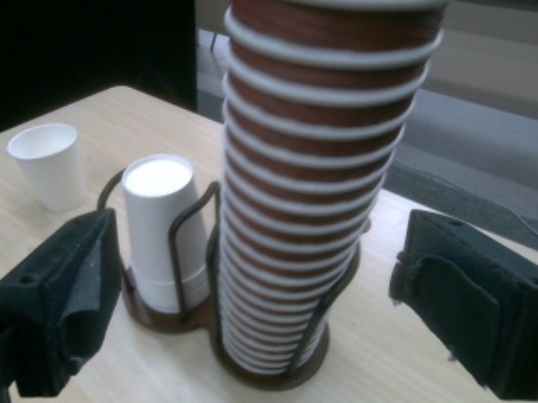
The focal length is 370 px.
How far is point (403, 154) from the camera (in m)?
1.683
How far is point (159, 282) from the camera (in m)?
0.314
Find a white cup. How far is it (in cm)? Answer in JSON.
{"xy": [58, 159], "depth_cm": 41.3}
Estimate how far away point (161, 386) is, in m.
0.302
